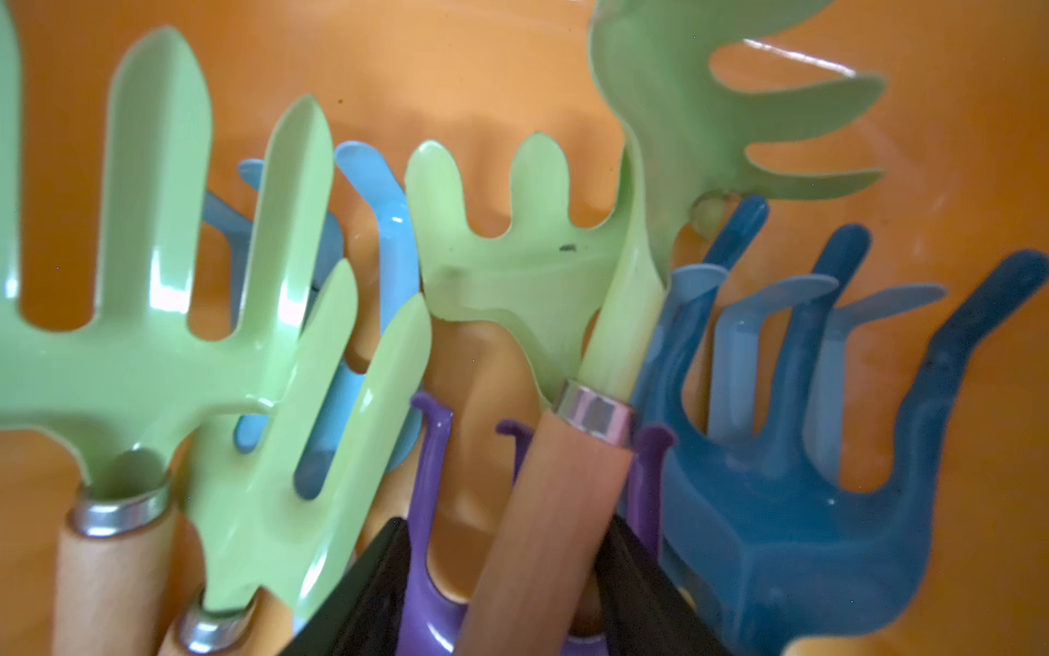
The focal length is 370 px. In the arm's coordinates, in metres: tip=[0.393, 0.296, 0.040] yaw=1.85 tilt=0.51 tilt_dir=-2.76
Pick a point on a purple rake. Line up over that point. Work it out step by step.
Purple rake: at (420, 547)
Spot straight below the gripper: (509, 537)
Offset right in the picture ≈ -0.026 m
Offset up in the picture ≈ -0.006 m
Picture right, in the arm's axes = (cos(yaw), sin(yaw)) = (cos(1.85), sin(1.85)) = (-0.276, 0.961)
Picture up, in the arm's axes = (-sin(yaw), cos(yaw)) = (-0.961, -0.276)
Move = offset right · picture right + offset up · picture up = -0.026 · (-0.276, 0.961) + (-0.006) · (-0.961, -0.276) = (0.013, -0.023) m
New position = tip + move = (0.393, 0.296) + (0.013, -0.023) = (0.406, 0.273) m
Distance to move = √(0.013² + (-0.023)²) = 0.026 m
Already lined up (within 0.02 m)? 0.026 ≥ 0.02, so no
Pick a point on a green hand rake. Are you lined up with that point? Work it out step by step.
Green hand rake: at (709, 113)
Spot straight below the gripper: (509, 537)
Offset right in the picture ≈ 0.048 m
Offset up in the picture ≈ 0.100 m
Picture right, in the arm's axes = (cos(yaw), sin(yaw)) = (cos(1.85), sin(1.85)) = (-0.276, 0.961)
Picture up, in the arm's axes = (-sin(yaw), cos(yaw)) = (-0.961, -0.276)
Move = offset right · picture right + offset up · picture up = 0.048 · (-0.276, 0.961) + 0.100 · (-0.961, -0.276) = (-0.109, 0.019) m
New position = tip + move = (0.393, 0.296) + (-0.109, 0.019) = (0.284, 0.315) m
Distance to move = √((-0.109)² + 0.019²) = 0.111 m
Lined up (within 0.02 m)? 0.111 ≥ 0.02, so no
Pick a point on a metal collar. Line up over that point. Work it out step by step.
Metal collar: at (597, 411)
Spot straight below the gripper: (509, 537)
Offset right in the picture ≈ 0.018 m
Offset up in the picture ≈ 0.034 m
Picture right, in the arm's axes = (cos(yaw), sin(yaw)) = (cos(1.85), sin(1.85)) = (-0.276, 0.961)
Picture up, in the arm's axes = (-sin(yaw), cos(yaw)) = (-0.961, -0.276)
Move = offset right · picture right + offset up · picture up = 0.018 · (-0.276, 0.961) + 0.034 · (-0.961, -0.276) = (-0.038, 0.008) m
New position = tip + move = (0.393, 0.296) + (-0.038, 0.008) = (0.355, 0.304) m
Distance to move = √((-0.038)² + 0.008²) = 0.039 m
Already lined up (within 0.02 m)? 0.039 ≥ 0.02, so no
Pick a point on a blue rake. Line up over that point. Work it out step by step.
Blue rake: at (794, 539)
Spot straight below the gripper: (509, 537)
Offset right in the picture ≈ 0.075 m
Offset up in the picture ≈ -0.001 m
Picture right, in the arm's axes = (cos(yaw), sin(yaw)) = (cos(1.85), sin(1.85)) = (-0.276, 0.961)
Picture up, in the arm's axes = (-sin(yaw), cos(yaw)) = (-0.961, -0.276)
Move = offset right · picture right + offset up · picture up = 0.075 · (-0.276, 0.961) + (-0.001) · (-0.961, -0.276) = (-0.020, 0.072) m
New position = tip + move = (0.393, 0.296) + (-0.020, 0.072) = (0.373, 0.368) m
Distance to move = √((-0.020)² + 0.072²) = 0.075 m
Already lined up (within 0.02 m)? 0.075 ≥ 0.02, so no
